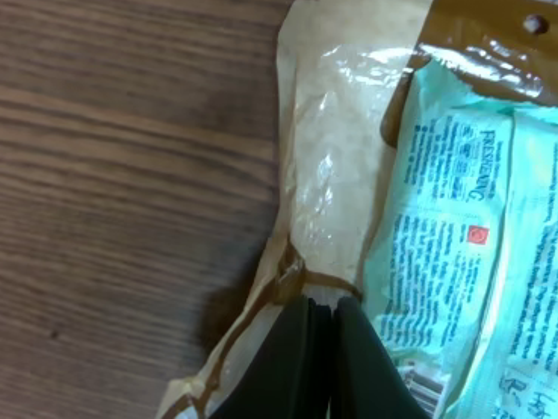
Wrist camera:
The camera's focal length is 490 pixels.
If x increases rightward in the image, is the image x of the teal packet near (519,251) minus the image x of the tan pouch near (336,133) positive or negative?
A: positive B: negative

A

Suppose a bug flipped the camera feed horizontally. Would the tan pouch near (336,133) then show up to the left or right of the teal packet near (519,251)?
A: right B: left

A

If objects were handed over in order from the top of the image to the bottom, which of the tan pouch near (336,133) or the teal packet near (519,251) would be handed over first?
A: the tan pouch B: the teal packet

A

